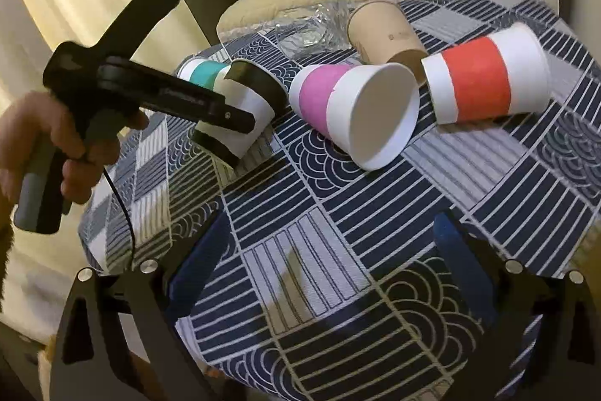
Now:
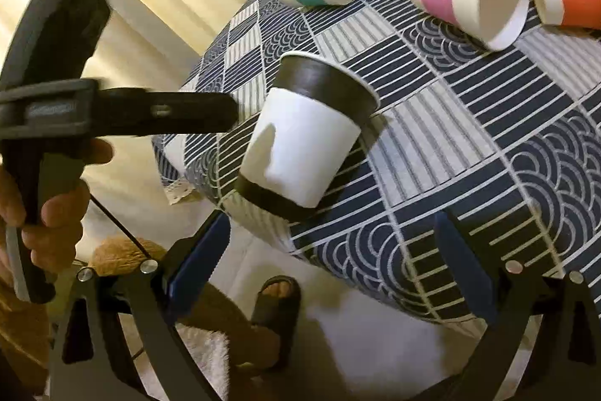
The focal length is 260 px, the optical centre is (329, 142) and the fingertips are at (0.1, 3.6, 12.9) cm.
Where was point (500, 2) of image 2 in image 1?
[380, 118]
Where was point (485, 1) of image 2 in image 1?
[357, 124]
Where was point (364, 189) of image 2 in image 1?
[252, 317]
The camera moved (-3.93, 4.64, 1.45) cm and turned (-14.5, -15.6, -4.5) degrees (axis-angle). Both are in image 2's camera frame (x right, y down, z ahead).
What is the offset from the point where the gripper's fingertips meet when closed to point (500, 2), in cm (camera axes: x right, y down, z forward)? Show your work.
In image 1: (380, 118)
Lens distortion: too large to triangulate
Depth by eye ≈ 13.4 cm
Right of the camera ≈ 12.0 cm
Down from the camera ≈ -9.9 cm
Offset = (right, down, depth) - fingertips = (12.0, -9.9, 13.4) - (0.1, 3.6, 12.9) = (11.9, -13.5, 0.5) cm
Between the fingers? no
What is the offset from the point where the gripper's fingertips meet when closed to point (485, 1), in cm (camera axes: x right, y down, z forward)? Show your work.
In image 1: (357, 124)
Lens distortion: too large to triangulate
Depth by eye ≈ 12.8 cm
Right of the camera ≈ 10.1 cm
Down from the camera ≈ -9.2 cm
Offset = (right, down, depth) - fingertips = (10.1, -9.2, 12.8) - (0.1, 3.6, 12.9) = (10.0, -12.8, -0.1) cm
Between the fingers? no
